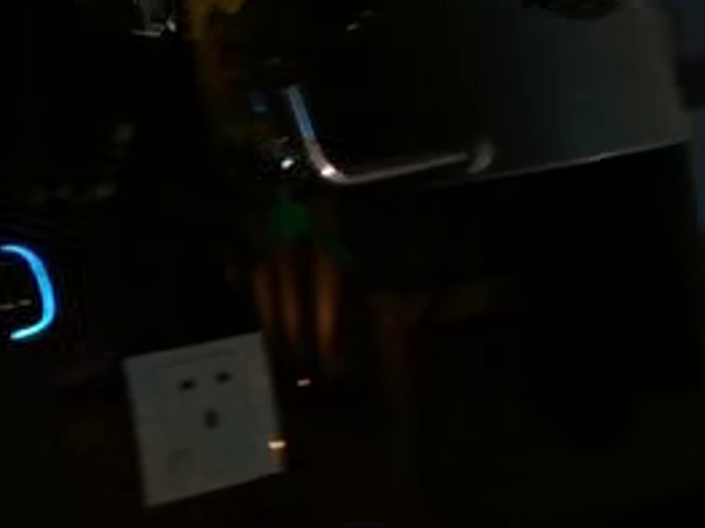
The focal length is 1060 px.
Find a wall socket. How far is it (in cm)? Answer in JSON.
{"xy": [207, 430], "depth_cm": 58.6}
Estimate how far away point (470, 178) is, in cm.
45.6
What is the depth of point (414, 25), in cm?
46.5
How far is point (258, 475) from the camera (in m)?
0.59
